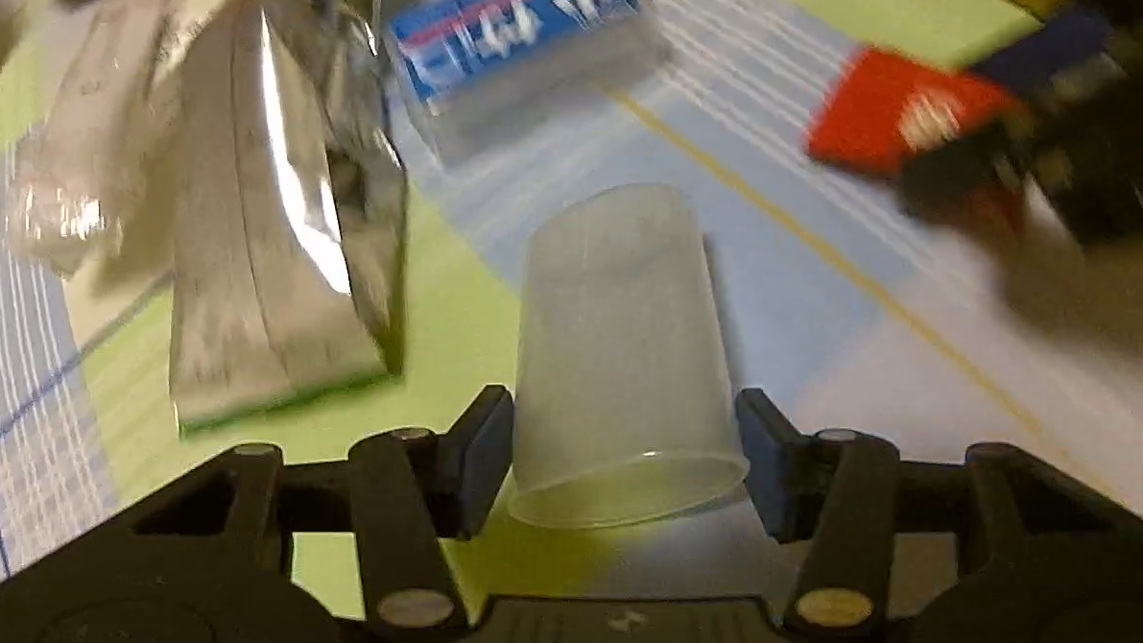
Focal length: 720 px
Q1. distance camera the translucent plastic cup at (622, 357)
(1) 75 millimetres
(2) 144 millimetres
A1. 2

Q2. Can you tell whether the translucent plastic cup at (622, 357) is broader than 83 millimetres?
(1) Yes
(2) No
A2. 2

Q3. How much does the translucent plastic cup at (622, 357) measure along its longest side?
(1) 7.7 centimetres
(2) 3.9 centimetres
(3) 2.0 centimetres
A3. 1

